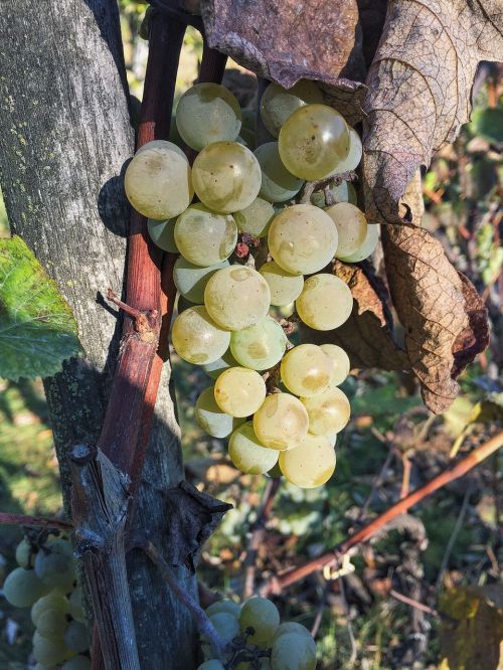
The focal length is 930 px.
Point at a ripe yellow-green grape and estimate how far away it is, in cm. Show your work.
Pixel: (159, 182)
Endpoints: (156, 145), (162, 220)
Span in pixels = sqrt((162 - 156)^2 + (220 - 145)^2) = 75 px
Physical span ≈ 1.8 cm
Distance from the camera = focal length * physical span / span in pixels = 930 * 1.8 / 75 = 22.3 cm
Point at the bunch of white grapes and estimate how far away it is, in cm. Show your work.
Pixel: (258, 287)
Endpoints: (224, 88), (294, 483)
Span in pixels = sqrt((294 - 224)^2 + (483 - 88)^2) = 401 px
Physical span ≈ 10.1 cm
Distance from the camera = focal length * physical span / span in pixels = 930 * 10.1 / 401 = 23.4 cm
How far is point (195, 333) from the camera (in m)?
0.233
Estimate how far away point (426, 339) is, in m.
0.253
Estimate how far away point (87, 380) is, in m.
0.239
